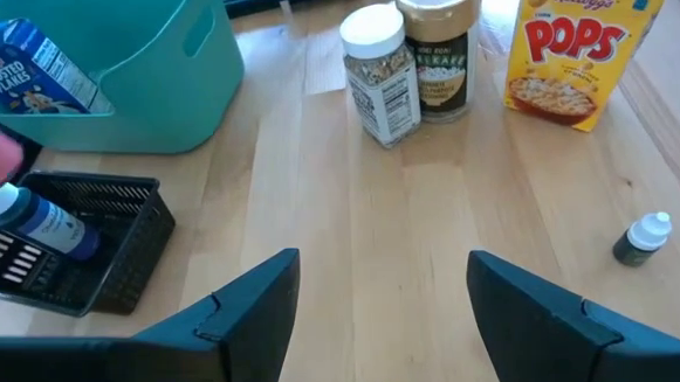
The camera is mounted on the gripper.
I'm trying to tell which is farther from the camera, the point at 123,359 or the point at 62,14. The point at 62,14.
How far away does the point at 345,238 sit from the point where this was shot? 29.8 centimetres.
Judging from the image, how far is the point at 62,14 from the point at 671,189? 64.1 centimetres.
How far does the point at 586,195 lie from the point of view of this shot? 26.9 centimetres.
Could you estimate how far the point at 266,209 is from the camera? 33.3 centimetres.
Could you estimate how far the point at 425,143 is from the camera? 33.2 centimetres.
How far away from the viewer does the point at 671,189 sit? 25.7 centimetres.
